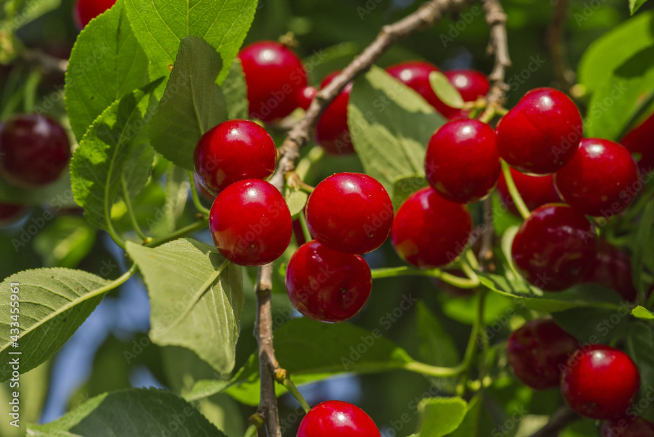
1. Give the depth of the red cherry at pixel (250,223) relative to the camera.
approx. 17.5 centimetres
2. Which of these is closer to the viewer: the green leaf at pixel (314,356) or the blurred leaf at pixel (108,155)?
the blurred leaf
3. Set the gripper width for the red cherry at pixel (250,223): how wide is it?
approx. 1.8 centimetres
